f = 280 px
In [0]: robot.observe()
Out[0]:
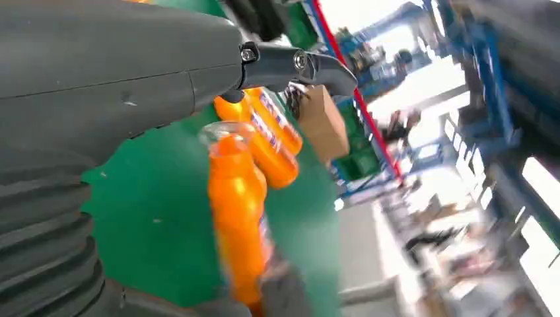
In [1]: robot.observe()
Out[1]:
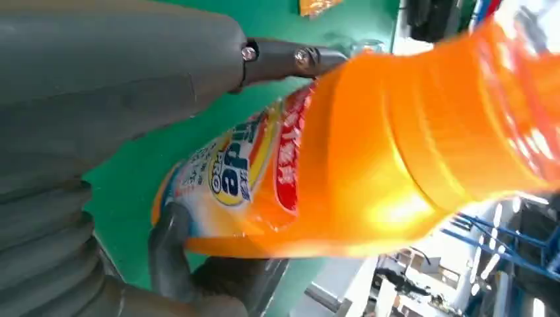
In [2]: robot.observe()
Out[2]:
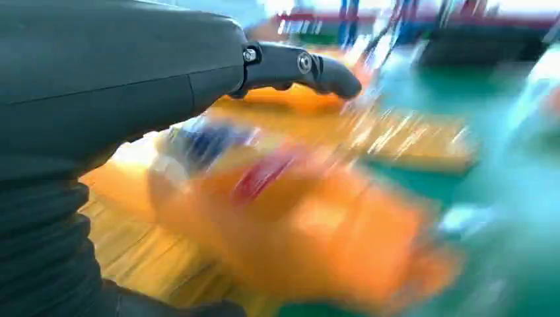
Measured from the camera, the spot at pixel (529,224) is 18.7 cm away.
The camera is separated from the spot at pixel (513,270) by 15.7 cm.
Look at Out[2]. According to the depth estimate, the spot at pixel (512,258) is 16.3 cm from the camera.
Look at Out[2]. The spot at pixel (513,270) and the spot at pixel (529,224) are 5.0 cm apart.
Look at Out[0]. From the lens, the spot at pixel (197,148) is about 48.7 cm away.
